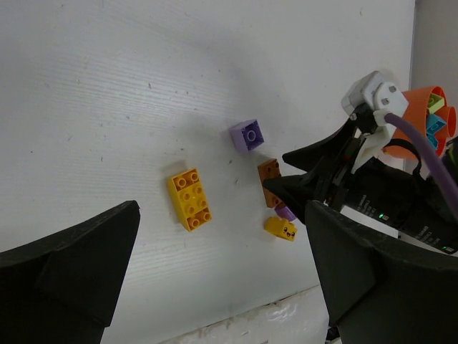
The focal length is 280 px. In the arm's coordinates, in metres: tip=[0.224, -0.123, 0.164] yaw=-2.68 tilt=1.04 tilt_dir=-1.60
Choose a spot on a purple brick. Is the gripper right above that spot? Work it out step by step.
Purple brick: at (247, 136)
Where the gripper would land: (124, 189)
Error right in the picture ≈ 0.141 m
Error up in the picture ≈ 0.058 m
Picture right, in the arm's axes = (cos(yaw), sin(yaw)) = (cos(-2.68), sin(-2.68)) = (-0.895, -0.445)
Picture up, in the arm's axes = (-sin(yaw), cos(yaw)) = (0.445, -0.895)
Move = error right * picture right + error up * picture up = 0.141 * (-0.895, -0.445) + 0.058 * (0.445, -0.895) = (-0.100, -0.115) m
Target = tip + move = (0.224, -0.123) + (-0.100, -0.115) = (0.124, -0.238) m
Length of the move = sqrt((-0.100)^2 + (-0.115)^2) = 0.152 m
Lined up (within 0.02 m)? 0.152 >= 0.02, so no
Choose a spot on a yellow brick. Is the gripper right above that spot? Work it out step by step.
Yellow brick: at (184, 188)
Where the gripper would land: (124, 189)
Error right in the picture ≈ 0.058 m
Error up in the picture ≈ -0.001 m
Picture right, in the arm's axes = (cos(yaw), sin(yaw)) = (cos(-2.68), sin(-2.68)) = (-0.895, -0.445)
Picture up, in the arm's axes = (-sin(yaw), cos(yaw)) = (0.445, -0.895)
Move = error right * picture right + error up * picture up = 0.058 * (-0.895, -0.445) + (-0.001) * (0.445, -0.895) = (-0.052, -0.025) m
Target = tip + move = (0.224, -0.123) + (-0.052, -0.025) = (0.172, -0.148) m
Length of the move = sqrt((-0.052)^2 + (-0.025)^2) = 0.058 m
Lined up (within 0.02 m)? 0.058 >= 0.02, so no
